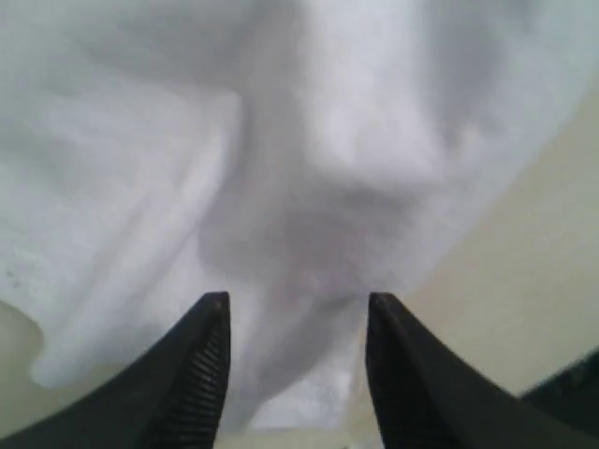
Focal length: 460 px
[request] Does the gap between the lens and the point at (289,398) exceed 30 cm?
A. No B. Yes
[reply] A
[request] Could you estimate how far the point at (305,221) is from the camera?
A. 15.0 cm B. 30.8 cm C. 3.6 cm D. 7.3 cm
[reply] A
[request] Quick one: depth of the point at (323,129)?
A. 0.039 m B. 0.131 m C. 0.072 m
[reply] B
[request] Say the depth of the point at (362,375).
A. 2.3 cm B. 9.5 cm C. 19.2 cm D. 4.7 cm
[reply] C
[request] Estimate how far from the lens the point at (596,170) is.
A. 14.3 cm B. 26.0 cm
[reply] A
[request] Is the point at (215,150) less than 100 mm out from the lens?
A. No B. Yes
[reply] A
